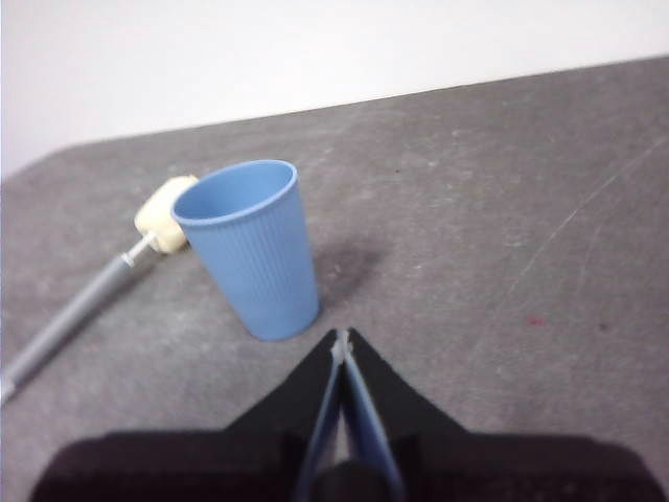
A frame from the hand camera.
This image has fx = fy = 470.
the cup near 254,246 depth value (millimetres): 280
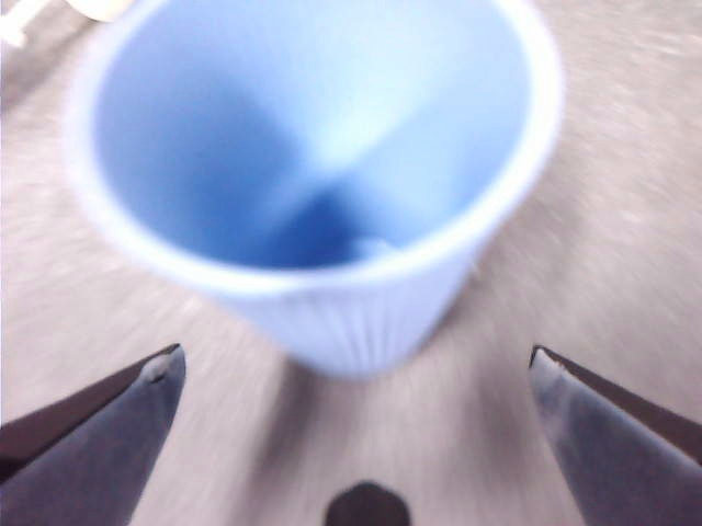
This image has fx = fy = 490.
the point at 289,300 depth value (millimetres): 76
